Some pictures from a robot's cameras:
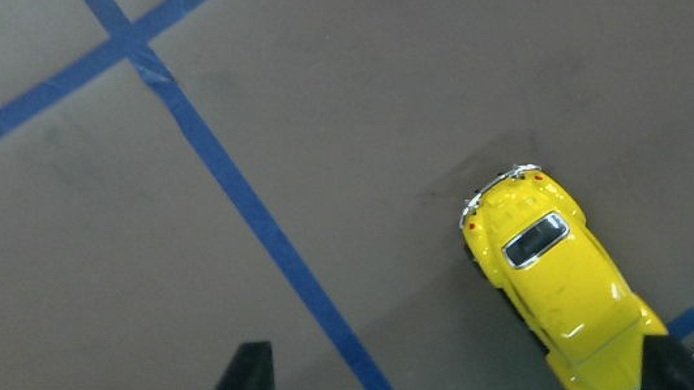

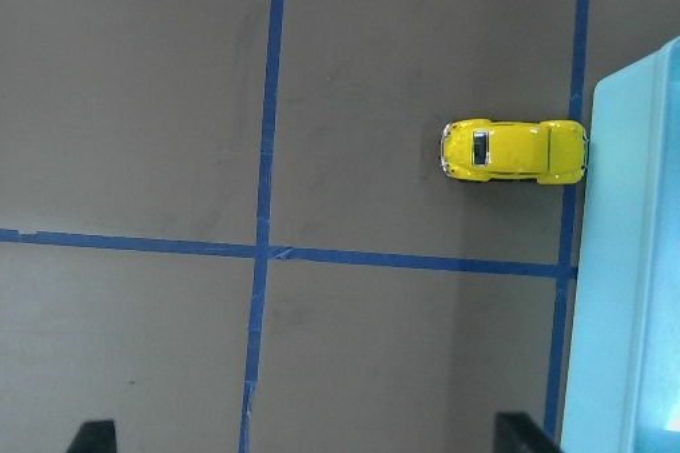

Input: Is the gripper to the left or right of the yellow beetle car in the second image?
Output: left
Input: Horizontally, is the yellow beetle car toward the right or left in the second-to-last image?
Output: right
